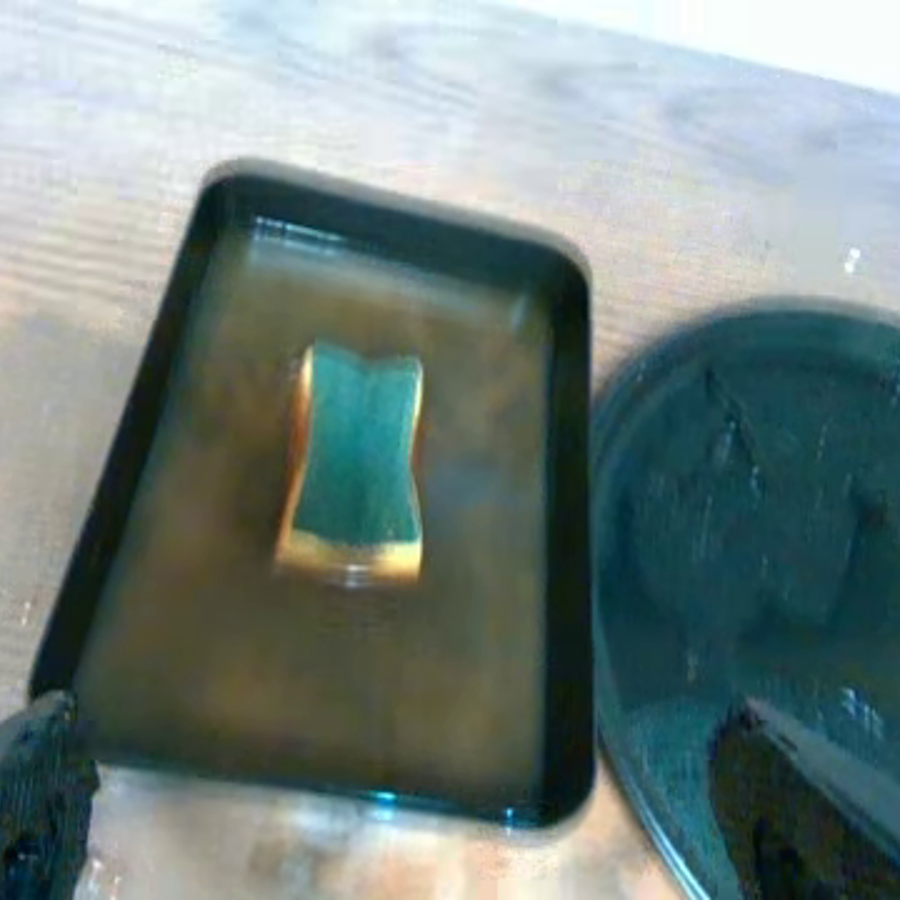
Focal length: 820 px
### Is the small rectangular tray seen at [393, 696] less wide than 40 centimetres? Format: JSON
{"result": true}

### If you start at the green sponge and move toward the small rectangular tray seen at [393, 696] in the picture, do you go down or up? Format: JSON
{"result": "down"}

